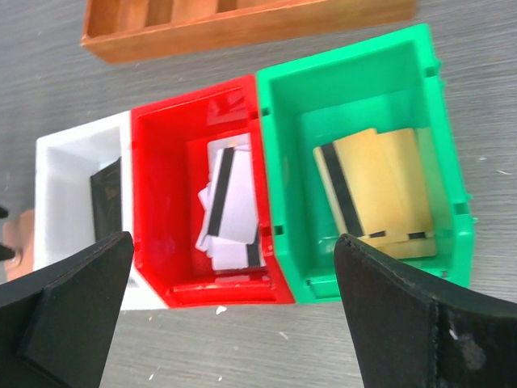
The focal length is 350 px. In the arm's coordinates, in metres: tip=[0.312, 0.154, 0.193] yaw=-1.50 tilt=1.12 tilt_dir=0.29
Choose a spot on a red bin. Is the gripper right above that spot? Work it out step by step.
Red bin: at (149, 218)
Going straight down, the gripper lands at: (293, 252)
Gap right in the image ≈ -0.124 m
Gap up in the image ≈ 0.031 m
Image right, in the arm's axes = (cos(yaw), sin(yaw)) = (cos(-1.50), sin(-1.50)) = (0.071, -0.997)
Image up, in the arm's axes = (-sin(yaw), cos(yaw)) = (0.997, 0.071)
Move = gap right × image right + gap up × image up = -0.124 × (0.071, -0.997) + 0.031 × (0.997, 0.071) = (0.022, 0.126) m
New position = tip + move = (0.312, 0.154) + (0.022, 0.126) = (0.334, 0.280) m
Length of the move = √(0.022² + 0.126²) = 0.128 m
Lined up (within 0.02 m)? 0.128 ≥ 0.02, so no
